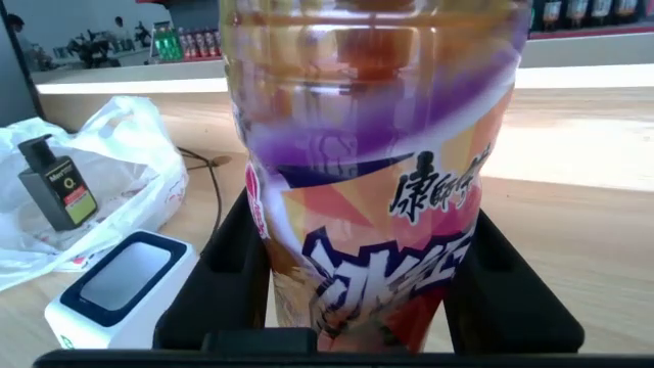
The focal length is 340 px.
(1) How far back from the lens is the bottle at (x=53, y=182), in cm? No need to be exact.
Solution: 49cm
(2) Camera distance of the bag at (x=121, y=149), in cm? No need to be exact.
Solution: 46cm
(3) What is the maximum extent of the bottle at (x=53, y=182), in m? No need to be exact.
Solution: 0.14m
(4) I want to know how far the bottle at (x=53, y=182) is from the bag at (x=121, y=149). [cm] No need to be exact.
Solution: 13cm
